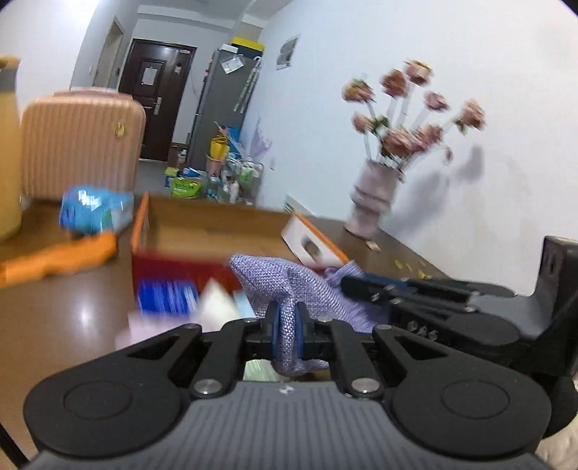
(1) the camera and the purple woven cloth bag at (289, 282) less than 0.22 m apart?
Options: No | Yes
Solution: Yes
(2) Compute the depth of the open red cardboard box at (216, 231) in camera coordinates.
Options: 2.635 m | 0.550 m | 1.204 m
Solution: 0.550 m
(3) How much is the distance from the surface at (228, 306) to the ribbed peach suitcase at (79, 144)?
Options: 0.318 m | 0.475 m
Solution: 0.475 m
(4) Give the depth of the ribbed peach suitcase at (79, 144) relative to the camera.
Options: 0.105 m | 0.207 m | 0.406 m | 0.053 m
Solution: 0.406 m
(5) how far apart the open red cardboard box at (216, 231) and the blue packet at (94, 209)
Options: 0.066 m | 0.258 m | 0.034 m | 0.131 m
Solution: 0.258 m
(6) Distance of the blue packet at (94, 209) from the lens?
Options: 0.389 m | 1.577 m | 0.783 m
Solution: 0.389 m
